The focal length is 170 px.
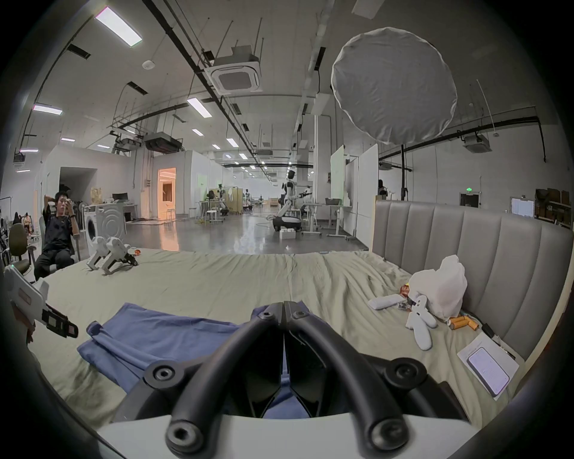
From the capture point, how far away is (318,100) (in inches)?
133.70

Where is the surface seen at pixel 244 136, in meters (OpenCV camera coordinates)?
(-1.944, -4.293, 6.869)

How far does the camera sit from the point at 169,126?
498.1cm

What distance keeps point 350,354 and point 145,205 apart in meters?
8.19

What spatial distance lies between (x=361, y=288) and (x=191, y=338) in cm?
59.0

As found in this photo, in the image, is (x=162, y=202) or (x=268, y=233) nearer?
(x=268, y=233)

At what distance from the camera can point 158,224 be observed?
483.3 cm

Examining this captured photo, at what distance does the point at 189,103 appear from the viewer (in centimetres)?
308.2

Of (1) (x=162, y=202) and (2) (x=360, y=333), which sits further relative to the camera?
(1) (x=162, y=202)

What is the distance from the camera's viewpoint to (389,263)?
0.81 m

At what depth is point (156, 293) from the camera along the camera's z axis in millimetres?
479

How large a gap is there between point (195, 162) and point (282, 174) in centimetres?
379.6

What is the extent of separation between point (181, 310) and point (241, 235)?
347.2 centimetres

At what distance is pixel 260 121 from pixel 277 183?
2.96 meters

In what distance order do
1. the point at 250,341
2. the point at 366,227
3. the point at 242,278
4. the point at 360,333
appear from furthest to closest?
the point at 366,227, the point at 242,278, the point at 360,333, the point at 250,341

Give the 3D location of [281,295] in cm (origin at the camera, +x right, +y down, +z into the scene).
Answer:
(-2.0, 23.1, 56.9)

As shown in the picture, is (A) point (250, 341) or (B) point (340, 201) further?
(B) point (340, 201)

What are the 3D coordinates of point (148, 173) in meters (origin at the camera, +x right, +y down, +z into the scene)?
(-6.026, -2.440, 5.502)

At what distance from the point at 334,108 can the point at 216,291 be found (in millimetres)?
6995

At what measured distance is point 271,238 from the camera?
3574 mm

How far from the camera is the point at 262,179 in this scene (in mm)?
7042

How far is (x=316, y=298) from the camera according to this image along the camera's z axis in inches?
21.60

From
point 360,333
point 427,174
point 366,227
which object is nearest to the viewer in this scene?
point 360,333
